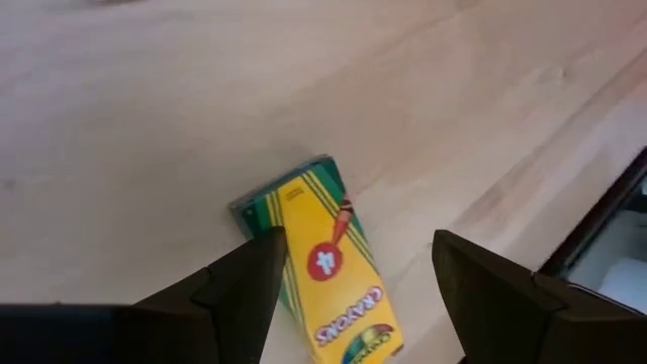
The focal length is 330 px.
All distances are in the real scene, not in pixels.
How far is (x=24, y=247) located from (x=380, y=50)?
0.134 m

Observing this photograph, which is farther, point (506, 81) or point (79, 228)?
point (506, 81)

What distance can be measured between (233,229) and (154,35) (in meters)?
0.064

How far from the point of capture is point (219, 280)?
0.222 feet

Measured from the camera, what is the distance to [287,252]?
116mm

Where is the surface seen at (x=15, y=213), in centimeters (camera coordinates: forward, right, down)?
(8.4, -8.1, 0.7)

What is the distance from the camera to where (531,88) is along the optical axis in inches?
7.65

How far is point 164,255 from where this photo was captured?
0.105 metres

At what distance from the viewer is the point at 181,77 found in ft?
0.323

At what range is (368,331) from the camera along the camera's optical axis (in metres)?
0.144

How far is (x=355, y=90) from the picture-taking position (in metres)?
0.131

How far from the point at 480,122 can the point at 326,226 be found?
10.9cm

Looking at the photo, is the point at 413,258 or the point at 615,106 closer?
the point at 413,258

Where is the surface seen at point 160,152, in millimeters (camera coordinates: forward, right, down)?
(99, -51, -10)

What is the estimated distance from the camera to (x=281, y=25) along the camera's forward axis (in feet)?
0.365

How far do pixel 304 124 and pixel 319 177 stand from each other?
0.067 feet

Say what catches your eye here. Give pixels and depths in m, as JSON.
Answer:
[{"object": "yellow crayon packet", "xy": [326, 257], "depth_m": 0.125}]

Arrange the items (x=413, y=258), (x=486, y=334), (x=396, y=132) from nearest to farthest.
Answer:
(x=486, y=334), (x=396, y=132), (x=413, y=258)
